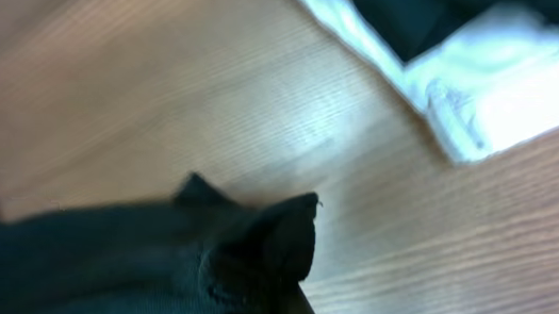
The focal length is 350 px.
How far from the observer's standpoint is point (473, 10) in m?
0.193

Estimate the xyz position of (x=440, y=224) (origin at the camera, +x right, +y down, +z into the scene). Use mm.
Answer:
(146, 61, 315)

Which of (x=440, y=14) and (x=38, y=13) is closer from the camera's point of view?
(x=440, y=14)

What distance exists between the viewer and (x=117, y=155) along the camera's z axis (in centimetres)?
37.8

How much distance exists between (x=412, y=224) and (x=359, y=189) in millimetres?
57

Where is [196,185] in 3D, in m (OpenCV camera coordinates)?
(-0.087, 0.030, 0.361)

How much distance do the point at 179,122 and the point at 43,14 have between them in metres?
0.204

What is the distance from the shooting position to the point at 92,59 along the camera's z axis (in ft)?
1.255

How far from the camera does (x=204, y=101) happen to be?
35.8cm

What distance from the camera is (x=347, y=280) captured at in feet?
1.089

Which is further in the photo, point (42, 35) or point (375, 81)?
point (42, 35)

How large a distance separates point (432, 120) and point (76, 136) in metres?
0.370

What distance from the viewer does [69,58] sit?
0.388 meters

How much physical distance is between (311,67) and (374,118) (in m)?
0.077

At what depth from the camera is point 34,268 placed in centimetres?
39.1

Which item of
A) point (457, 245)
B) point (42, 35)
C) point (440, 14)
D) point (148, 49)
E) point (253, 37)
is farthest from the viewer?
point (42, 35)

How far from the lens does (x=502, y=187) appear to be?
30.5 centimetres

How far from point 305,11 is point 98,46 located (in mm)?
231

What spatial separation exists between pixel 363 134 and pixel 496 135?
0.397 feet

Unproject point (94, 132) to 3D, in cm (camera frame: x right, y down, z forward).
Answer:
(-21.0, -2.8, 38.4)

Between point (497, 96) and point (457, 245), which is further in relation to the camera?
point (457, 245)

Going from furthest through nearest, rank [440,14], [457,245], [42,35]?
[42,35] → [457,245] → [440,14]

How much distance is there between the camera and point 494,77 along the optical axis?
0.723 ft
